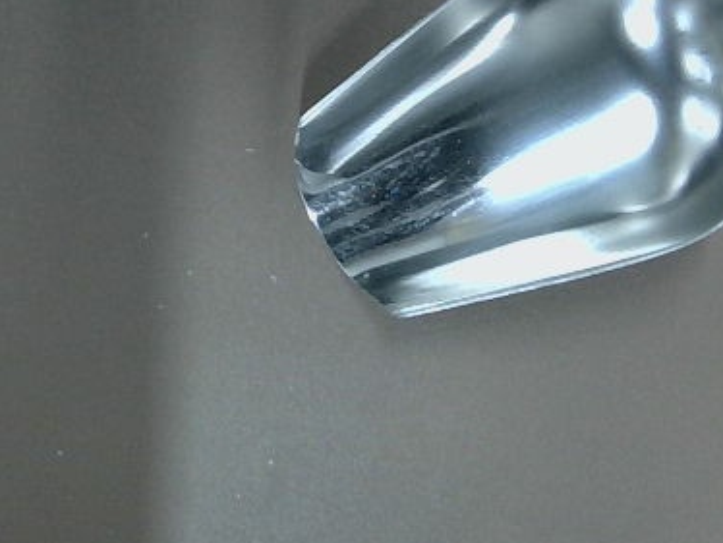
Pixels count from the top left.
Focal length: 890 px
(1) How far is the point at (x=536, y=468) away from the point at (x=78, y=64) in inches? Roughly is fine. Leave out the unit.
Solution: 8
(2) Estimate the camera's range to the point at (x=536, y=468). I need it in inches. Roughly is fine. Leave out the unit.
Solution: 12
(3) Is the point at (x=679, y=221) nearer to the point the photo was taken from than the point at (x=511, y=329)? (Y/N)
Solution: Y.
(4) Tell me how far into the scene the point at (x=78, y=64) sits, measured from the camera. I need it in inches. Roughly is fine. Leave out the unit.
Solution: 11
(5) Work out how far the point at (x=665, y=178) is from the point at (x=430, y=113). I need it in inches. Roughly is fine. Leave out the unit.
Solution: 3
